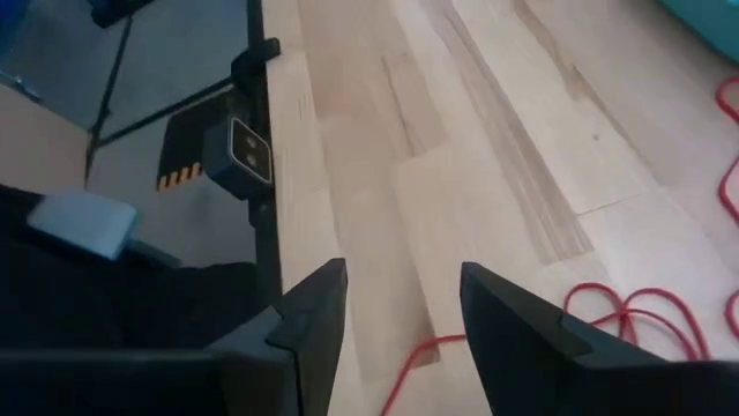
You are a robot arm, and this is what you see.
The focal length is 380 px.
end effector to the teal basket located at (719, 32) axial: 131 mm
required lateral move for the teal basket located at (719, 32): Right
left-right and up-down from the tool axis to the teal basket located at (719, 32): Right 181 mm / up 76 mm
